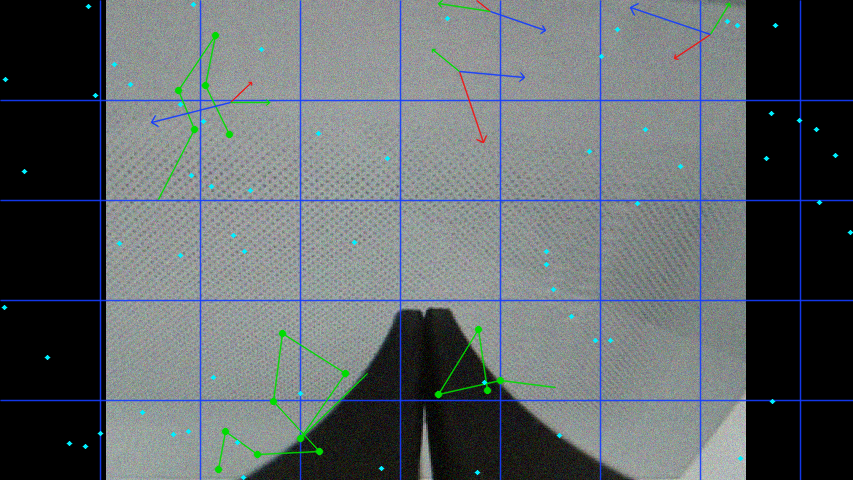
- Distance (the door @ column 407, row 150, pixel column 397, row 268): 86 mm
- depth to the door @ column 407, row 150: 383 mm
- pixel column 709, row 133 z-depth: 398 mm
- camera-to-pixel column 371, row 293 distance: 429 mm
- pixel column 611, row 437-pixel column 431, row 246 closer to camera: pixel column 431, row 246
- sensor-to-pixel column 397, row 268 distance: 422 mm
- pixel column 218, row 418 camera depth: 465 mm
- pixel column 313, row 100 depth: 362 mm
